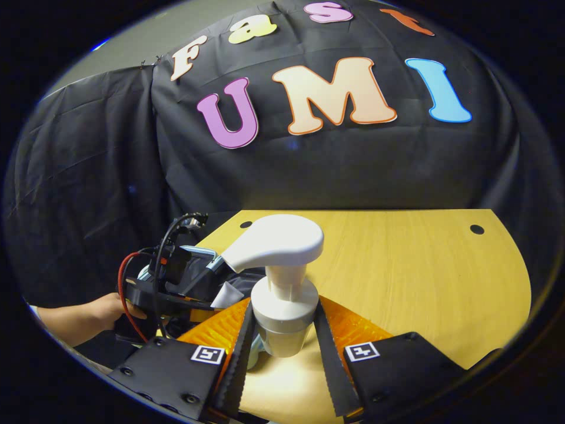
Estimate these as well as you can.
What is the range offset of the point at (379, 175) behind the white pump bottle at (283, 306)?
A) 83.4cm
B) 32.7cm
C) 52.2cm
Answer:
C
Of the point at (258, 131) and the yellow wooden table at (407, 277), which is a longer way from the camera?
A) the yellow wooden table at (407, 277)
B) the point at (258, 131)
Answer:
B
Is the point at (254, 315) nearer to the camera than the point at (419, 116), or the other way round?
A) the point at (254, 315)
B) the point at (419, 116)
Answer:
A
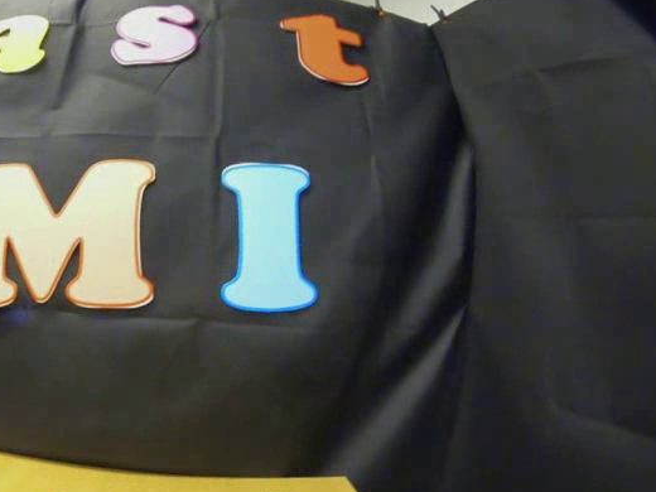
Of the point at (115, 487) and the point at (367, 205), which is a longer way from the camera?
A) the point at (115, 487)
B) the point at (367, 205)
Answer:
B
Is the point at (64, 178) nearer to the camera than the point at (493, 343), or the other way round?
A) the point at (64, 178)
B) the point at (493, 343)
Answer:
A
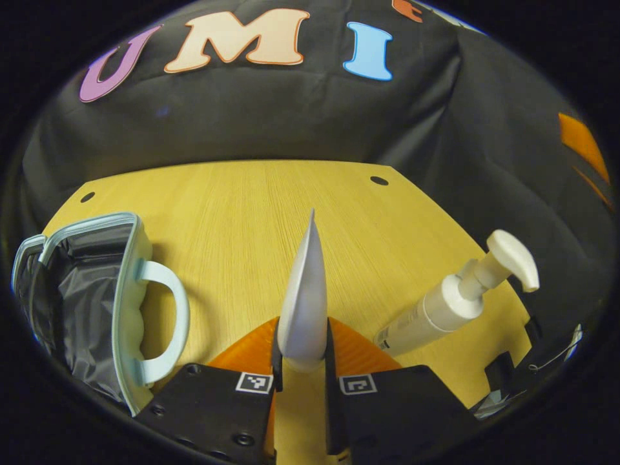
Of the wooden desk at (257, 213) and the white pump bottle at (451, 303), which is a longer way from the camera?
A) the wooden desk
B) the white pump bottle
Answer:
A
Is the point at (322, 141) nearer to the camera than the point at (221, 301), or the other way round?
A) the point at (322, 141)
B) the point at (221, 301)
Answer:
B
